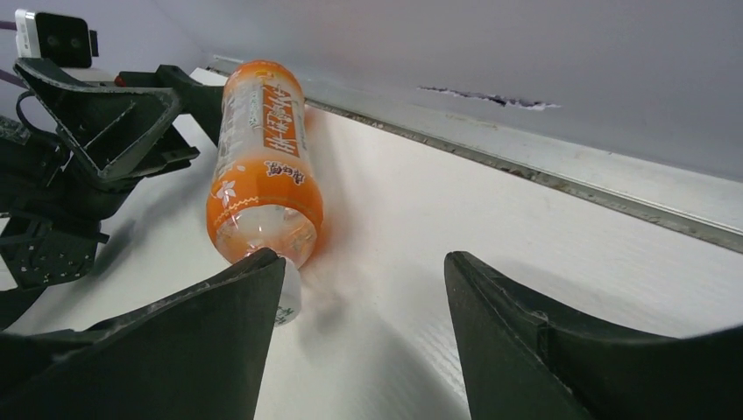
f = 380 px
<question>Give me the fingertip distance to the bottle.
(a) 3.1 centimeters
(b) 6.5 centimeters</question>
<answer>(b)</answer>
